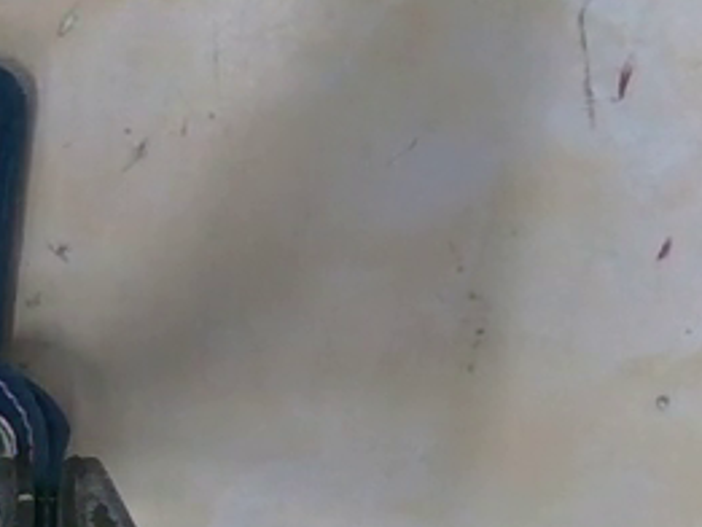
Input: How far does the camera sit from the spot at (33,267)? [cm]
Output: 14.8 cm.
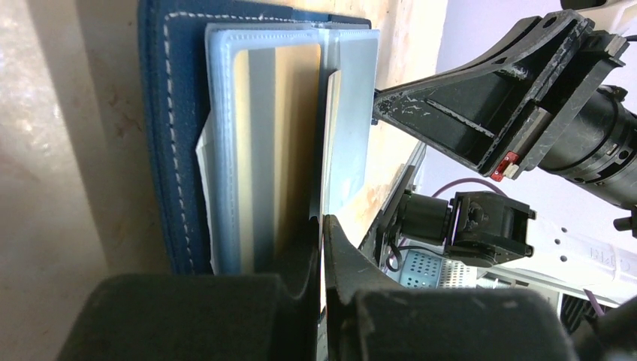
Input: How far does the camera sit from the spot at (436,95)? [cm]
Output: 20.4 cm.
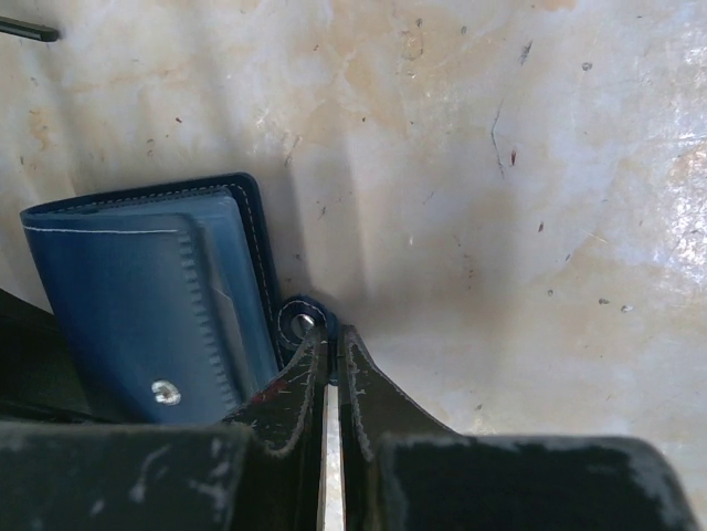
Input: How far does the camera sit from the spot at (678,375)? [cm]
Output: 12.1 cm.
